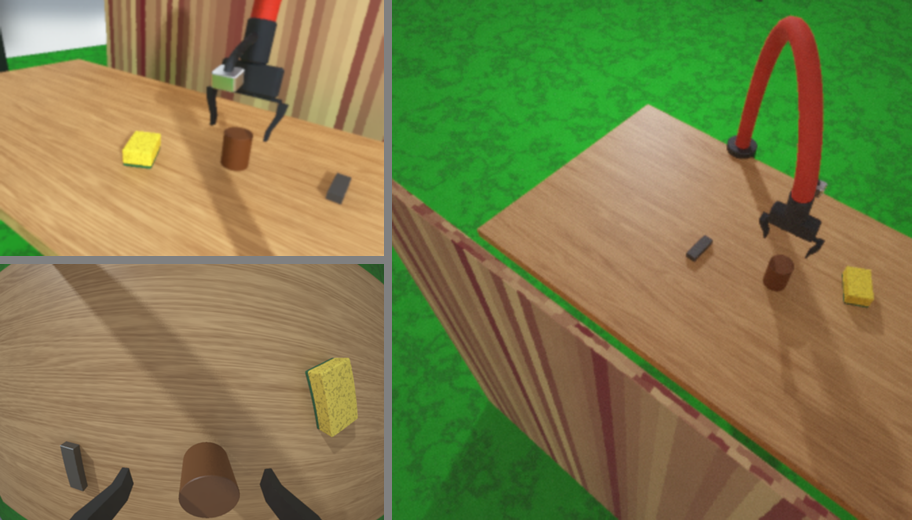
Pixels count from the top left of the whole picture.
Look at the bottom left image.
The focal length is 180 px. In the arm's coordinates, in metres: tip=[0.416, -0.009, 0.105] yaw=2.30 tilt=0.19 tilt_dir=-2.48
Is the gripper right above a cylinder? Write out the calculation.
Cylinder: pixel (207, 482)
Spot straight below the gripper: (195, 433)
Offset right in the picture ≈ 0.010 m
Offset up in the picture ≈ -0.017 m
Picture right, in the arm's axes = (cos(yaw), sin(yaw)) = (cos(2.30), sin(2.30)) = (-0.666, 0.746)
Picture up, in the arm's axes = (-sin(yaw), cos(yaw)) = (-0.746, -0.666)
Move = offset right * picture right + offset up * picture up = 0.010 * (-0.666, 0.746) + (-0.017) * (-0.746, -0.666) = (0.006, 0.019) m
Goal = tip + move = (0.416, -0.009) + (0.006, 0.019) = (0.422, 0.010) m
Distance to move = sqrt(0.006^2 + 0.019^2) = 0.01992 m
Lined up (within 0.02 m)? 0.01992 < 0.02, so yes
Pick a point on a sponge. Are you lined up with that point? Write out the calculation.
Sponge: pixel (332, 395)
Spot straight below the gripper: (195, 433)
Offset right in the picture ≈ 0.158 m
Offset up in the picture ≈ 0.053 m
Picture right, in the arm's axes = (cos(yaw), sin(yaw)) = (cos(2.30), sin(2.30)) = (-0.666, 0.746)
Picture up, in the arm's axes = (-sin(yaw), cos(yaw)) = (-0.746, -0.666)
Move = offset right * picture right + offset up * picture up = 0.158 * (-0.666, 0.746) + 0.053 * (-0.746, -0.666) = (-0.145, 0.083) m
Goal = tip + move = (0.416, -0.009) + (-0.145, 0.083) = (0.271, 0.074) m
Distance to move = sqrt((-0.145)^2 + 0.083^2) = 0.167 m
Lined up (within 0.02 m)? 0.167 >= 0.02, so no
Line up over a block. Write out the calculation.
Block: pixel (74, 466)
Spot straight below the gripper: (195, 433)
Offset right in the picture ≈ -0.173 m
Offset up in the picture ≈ -0.053 m
Picture right, in the arm's axes = (cos(yaw), sin(yaw)) = (cos(2.30), sin(2.30)) = (-0.666, 0.746)
Picture up, in the arm's axes = (-sin(yaw), cos(yaw)) = (-0.746, -0.666)
Move = offset right * picture right + offset up * picture up = -0.173 * (-0.666, 0.746) + (-0.053) * (-0.746, -0.666) = (0.155, -0.094) m
Goal = tip + move = (0.416, -0.009) + (0.155, -0.094) = (0.571, -0.103) m
Distance to move = sqrt(0.155^2 + (-0.094)^2) = 0.181 m
Lined up to begin with (within 0.02 m)? 0.181 >= 0.02, so no
